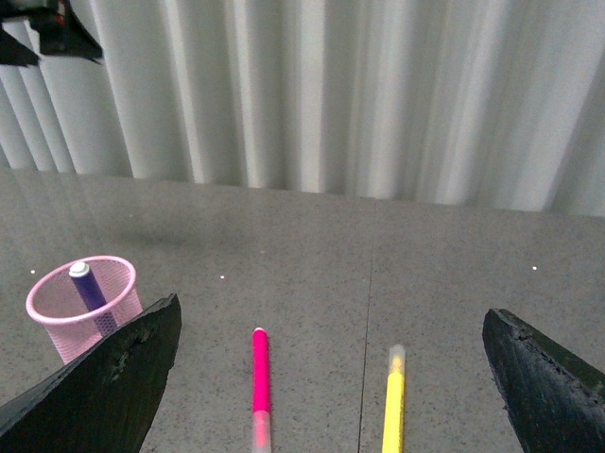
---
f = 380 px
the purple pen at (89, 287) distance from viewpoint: 0.314 meters
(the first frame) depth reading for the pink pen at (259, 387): 0.335 meters
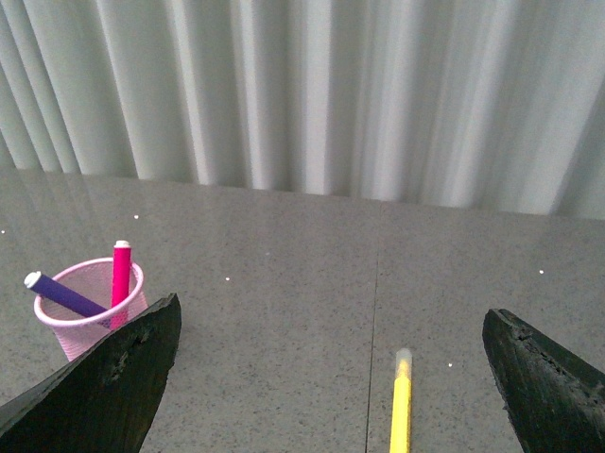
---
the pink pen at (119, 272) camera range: 0.330 meters
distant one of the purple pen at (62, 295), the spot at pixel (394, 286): the spot at pixel (394, 286)
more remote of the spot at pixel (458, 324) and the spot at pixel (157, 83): the spot at pixel (157, 83)
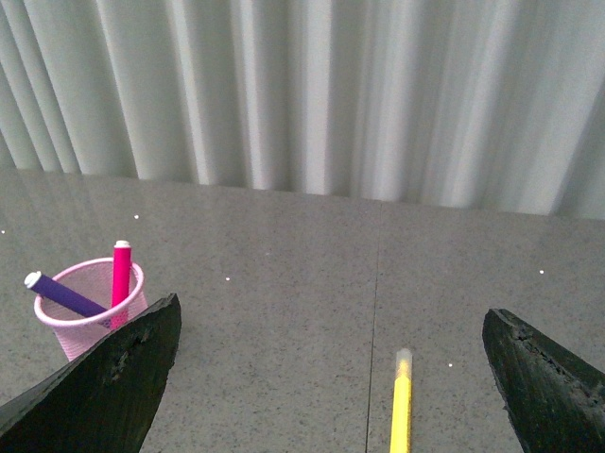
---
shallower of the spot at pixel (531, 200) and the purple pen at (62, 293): the purple pen at (62, 293)
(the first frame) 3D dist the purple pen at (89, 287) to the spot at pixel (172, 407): 0.127 meters
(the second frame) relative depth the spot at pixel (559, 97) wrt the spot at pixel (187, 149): -0.209 meters
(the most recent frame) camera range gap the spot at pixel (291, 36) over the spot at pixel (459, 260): 0.087 meters
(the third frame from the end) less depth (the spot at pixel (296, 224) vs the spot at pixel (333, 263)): the spot at pixel (333, 263)
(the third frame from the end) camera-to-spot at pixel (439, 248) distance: 0.539 meters
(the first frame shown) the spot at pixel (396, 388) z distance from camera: 0.333 meters
